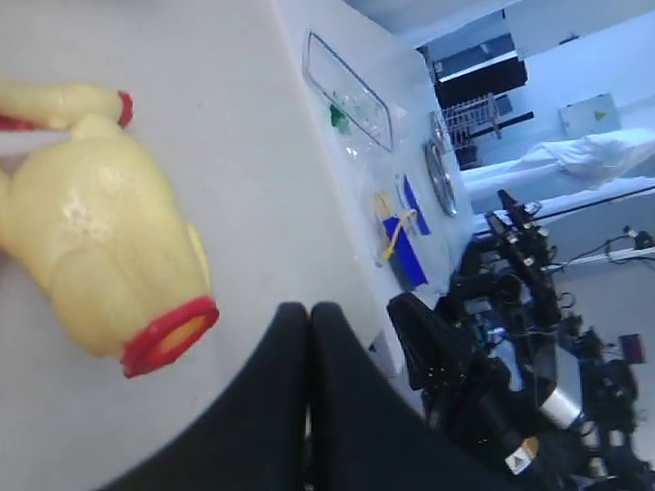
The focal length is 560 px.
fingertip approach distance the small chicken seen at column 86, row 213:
143 mm.
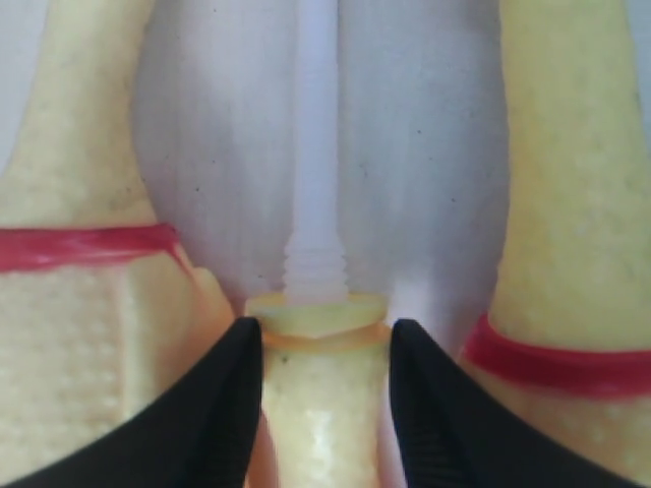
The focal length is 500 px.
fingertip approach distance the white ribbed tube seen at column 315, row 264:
30 mm.
